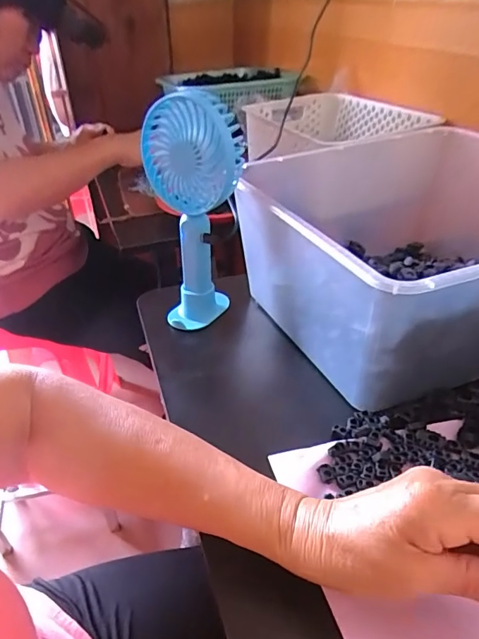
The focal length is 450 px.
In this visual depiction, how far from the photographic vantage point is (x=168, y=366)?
47.4 cm

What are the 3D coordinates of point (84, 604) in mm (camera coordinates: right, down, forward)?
(-154, 284, 393)

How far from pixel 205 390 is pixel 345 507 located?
0.22 meters

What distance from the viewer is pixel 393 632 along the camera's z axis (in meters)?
0.25

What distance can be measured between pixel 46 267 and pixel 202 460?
81.8cm

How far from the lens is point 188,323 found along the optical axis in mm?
529

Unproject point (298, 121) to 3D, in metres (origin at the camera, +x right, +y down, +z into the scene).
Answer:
(0.105, -0.369, 1.009)

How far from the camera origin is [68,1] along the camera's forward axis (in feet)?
2.89

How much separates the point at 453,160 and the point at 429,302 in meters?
0.34

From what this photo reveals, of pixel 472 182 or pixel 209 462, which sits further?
pixel 472 182

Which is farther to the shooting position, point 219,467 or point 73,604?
point 73,604

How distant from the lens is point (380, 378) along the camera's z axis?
1.262 feet

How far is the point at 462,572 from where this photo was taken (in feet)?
0.77

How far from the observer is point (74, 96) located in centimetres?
159.6

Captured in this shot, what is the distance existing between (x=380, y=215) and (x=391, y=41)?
36.7 cm

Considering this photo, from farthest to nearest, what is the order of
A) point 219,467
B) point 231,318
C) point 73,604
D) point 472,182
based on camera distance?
1. point 472,182
2. point 231,318
3. point 73,604
4. point 219,467

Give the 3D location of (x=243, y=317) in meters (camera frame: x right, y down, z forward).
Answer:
(0.001, 0.003, 0.551)

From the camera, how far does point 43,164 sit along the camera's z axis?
0.82 m

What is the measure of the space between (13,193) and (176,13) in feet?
3.91

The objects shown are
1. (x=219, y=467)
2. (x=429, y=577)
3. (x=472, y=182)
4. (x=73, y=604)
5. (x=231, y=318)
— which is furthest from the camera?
(x=472, y=182)

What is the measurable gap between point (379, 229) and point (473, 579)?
58.7 centimetres

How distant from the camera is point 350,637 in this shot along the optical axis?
24.5 cm

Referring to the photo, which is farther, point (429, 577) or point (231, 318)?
point (231, 318)
